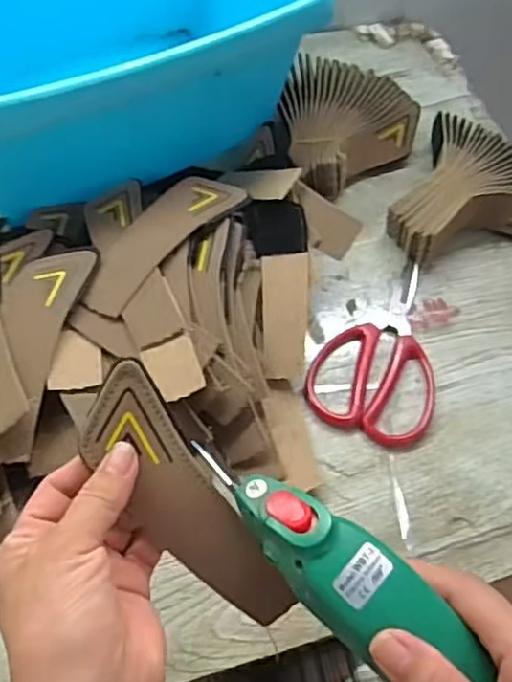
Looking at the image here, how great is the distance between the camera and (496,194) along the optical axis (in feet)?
1.961

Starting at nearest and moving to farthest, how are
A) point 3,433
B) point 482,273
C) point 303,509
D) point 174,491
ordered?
point 303,509 < point 174,491 < point 3,433 < point 482,273

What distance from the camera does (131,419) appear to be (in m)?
0.315

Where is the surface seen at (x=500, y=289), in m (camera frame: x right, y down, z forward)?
(0.218, -0.046, 0.592)

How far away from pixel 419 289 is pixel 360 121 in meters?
0.180

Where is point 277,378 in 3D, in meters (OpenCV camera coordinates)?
(0.016, 0.029, 0.509)

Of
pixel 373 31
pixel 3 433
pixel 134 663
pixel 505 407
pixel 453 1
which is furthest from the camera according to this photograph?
pixel 453 1

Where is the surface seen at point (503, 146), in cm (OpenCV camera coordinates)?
(22.9, -17.9, 61.4)

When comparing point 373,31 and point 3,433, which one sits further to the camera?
point 373,31

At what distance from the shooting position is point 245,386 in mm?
468

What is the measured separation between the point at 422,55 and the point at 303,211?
35.2cm

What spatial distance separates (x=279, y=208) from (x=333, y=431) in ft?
0.616

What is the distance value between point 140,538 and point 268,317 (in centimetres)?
23.3

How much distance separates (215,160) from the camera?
2.092 ft

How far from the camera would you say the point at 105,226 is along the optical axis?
507 mm

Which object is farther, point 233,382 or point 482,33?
point 482,33

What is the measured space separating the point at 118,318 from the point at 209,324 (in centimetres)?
6.4

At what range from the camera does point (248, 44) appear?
0.519 m

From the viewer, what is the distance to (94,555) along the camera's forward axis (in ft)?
0.887

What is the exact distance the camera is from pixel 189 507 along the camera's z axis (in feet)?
1.058

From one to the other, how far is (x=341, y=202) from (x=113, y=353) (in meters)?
0.299

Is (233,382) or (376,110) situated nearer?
(233,382)

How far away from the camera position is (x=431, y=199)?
0.581 m
